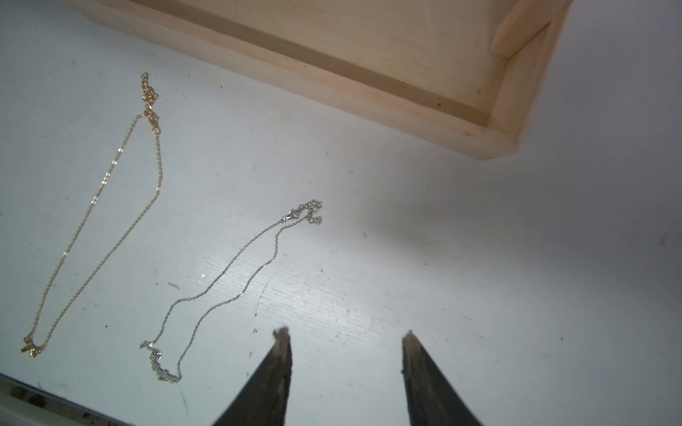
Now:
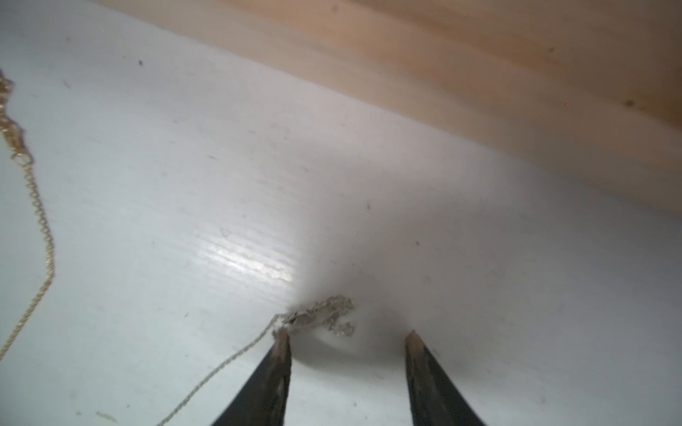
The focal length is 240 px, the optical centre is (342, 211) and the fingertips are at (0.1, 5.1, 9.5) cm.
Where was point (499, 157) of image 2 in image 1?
[388, 129]
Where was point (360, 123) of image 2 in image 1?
[322, 115]
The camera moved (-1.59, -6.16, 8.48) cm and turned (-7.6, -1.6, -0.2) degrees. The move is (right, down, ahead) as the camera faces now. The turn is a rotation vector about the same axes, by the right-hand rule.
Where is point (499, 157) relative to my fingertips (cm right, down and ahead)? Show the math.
Same point in image 1: (388, 129)
Lens distortion: small
Without the rotation = (388, 129) rotated by (7.6, 1.6, 0.2) degrees = (398, 91)
Parallax in x = 398 - 499 = -101 px
Pixels from centre = 398 - 342 = 56 px
Depth = (focal length * move right - pixels from centre * move ahead) / parallax = (240 * (-1.59) - 56 * 8.48) / (-101) = (-381.6 - 474.88) / (-101) = -856.48 / (-101) = 8.5 cm
Right of the camera = (x - centre x) * depth / focal length = (499 - 342) * 8.5 / 240 = 5.6 cm
Down from the camera = (y - centre y) * depth / focal length = (157 - 211) * 8.5 / 240 = -1.9 cm
From the fingertips = (right, down, depth) - fingertips = (5.6, -1.9, 8.5) - (0.1, 5.1, 9.5) = (5.5, -7.0, -1.0) cm
Between the fingers? no
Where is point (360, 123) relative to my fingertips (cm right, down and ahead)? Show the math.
Same point in image 1: (322, 115)
Lens distortion: small, but non-square pixels can throw off triangulation
Depth by eye ~ 8.0 cm
Right of the camera ~ 0.6 cm
Down from the camera ~ -2.7 cm
From the fingertips = (right, down, depth) - fingertips = (0.6, -2.7, 8.0) - (0.1, 5.1, 9.5) = (0.5, -7.8, -1.5) cm
Between the fingers? no
